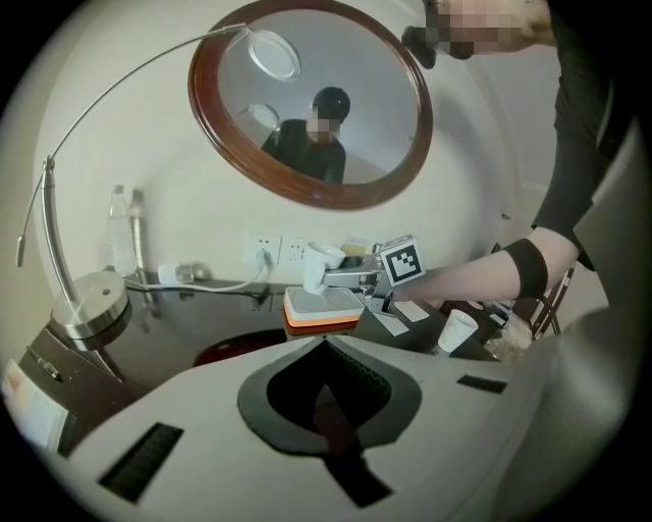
What is the distance between the camera and the spot at column 265, row 319?
307 mm

If I'm looking through this camera, how far away is the spot at column 203, row 219?
321 mm

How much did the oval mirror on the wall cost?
I can't tell the mirror's price from the photo.

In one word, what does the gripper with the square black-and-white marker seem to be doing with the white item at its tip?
Grasping

How far into the scene is the spot at column 204, row 273, counting from the camera?
368 mm

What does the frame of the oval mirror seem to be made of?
The mirror's frame seems to be made of wood.

From this vantage point, how far off is the orange underside seen at column 320, row 307?
331 mm

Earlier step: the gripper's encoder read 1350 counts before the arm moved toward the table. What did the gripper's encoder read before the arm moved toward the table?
The encoder read 1350 counts.

